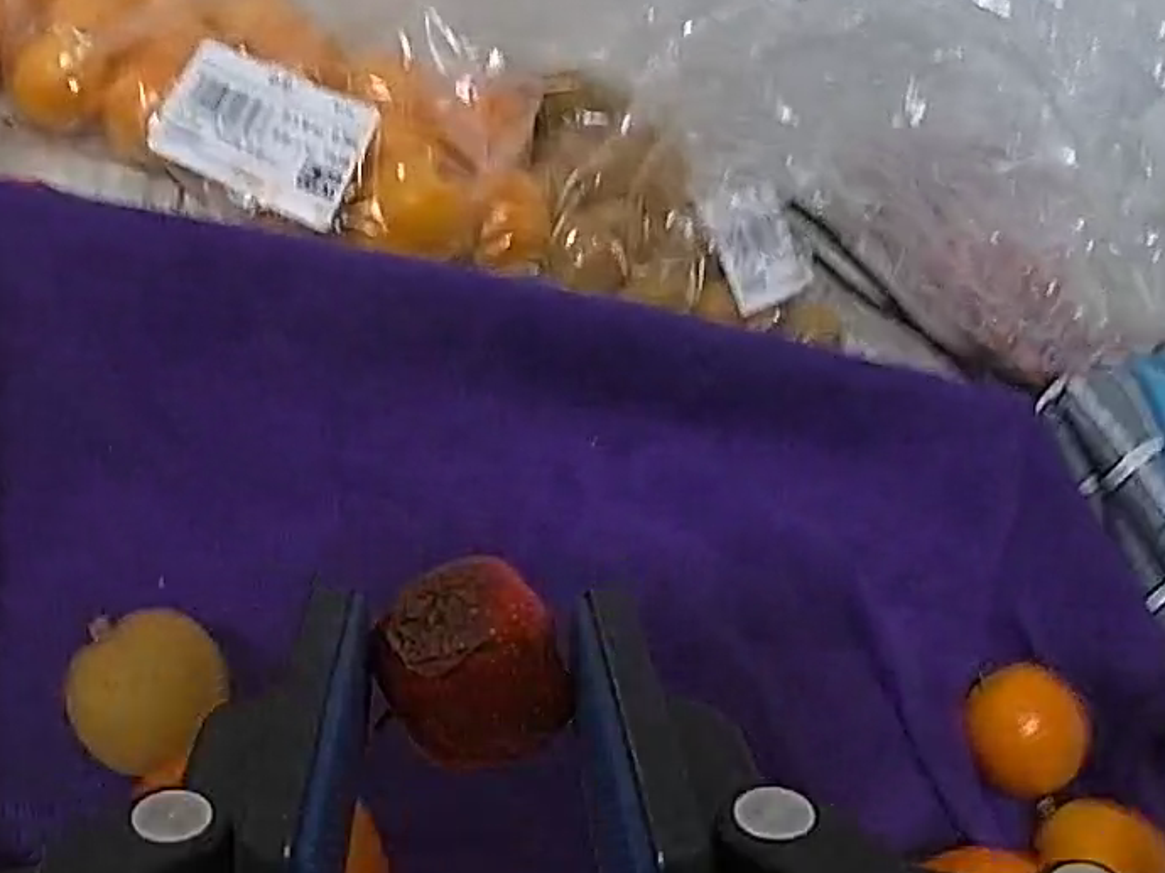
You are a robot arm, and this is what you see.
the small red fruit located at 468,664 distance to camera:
110 mm.
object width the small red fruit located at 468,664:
20 mm.
